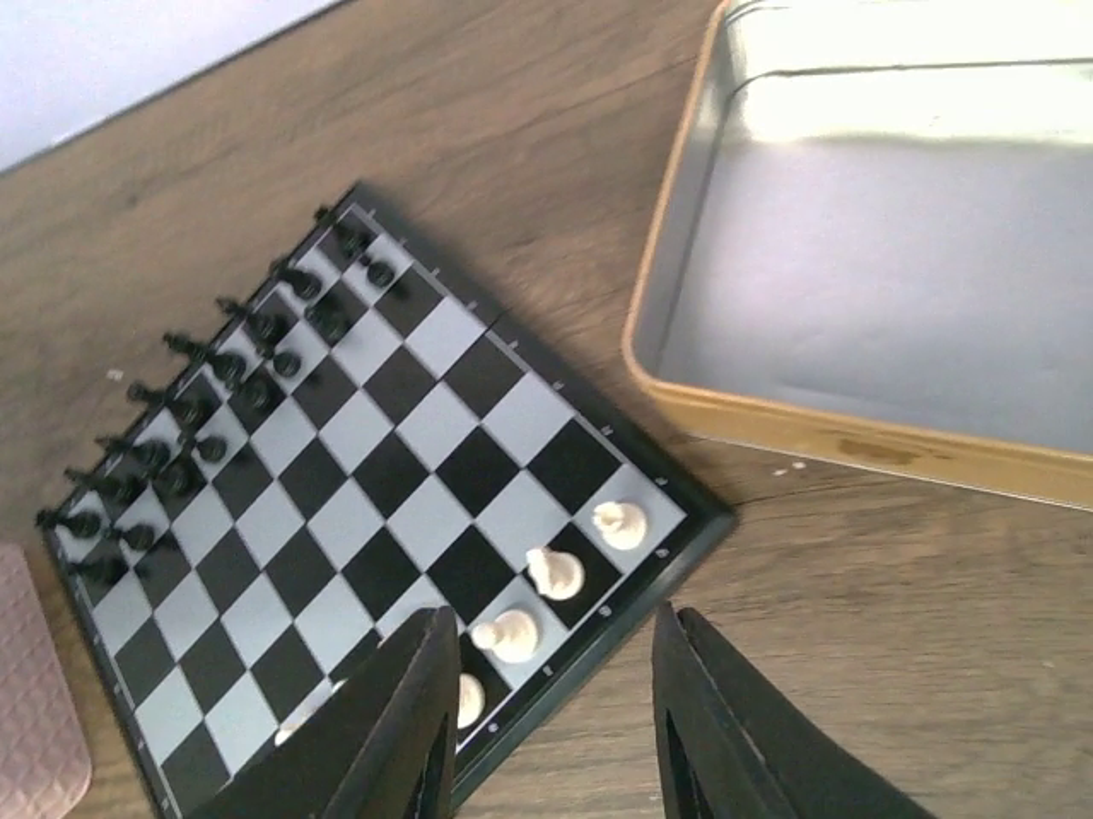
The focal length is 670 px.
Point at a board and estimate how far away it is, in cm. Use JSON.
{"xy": [431, 447], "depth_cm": 30.8}
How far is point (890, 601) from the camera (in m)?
0.239
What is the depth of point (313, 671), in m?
0.294
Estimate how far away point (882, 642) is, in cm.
23.6
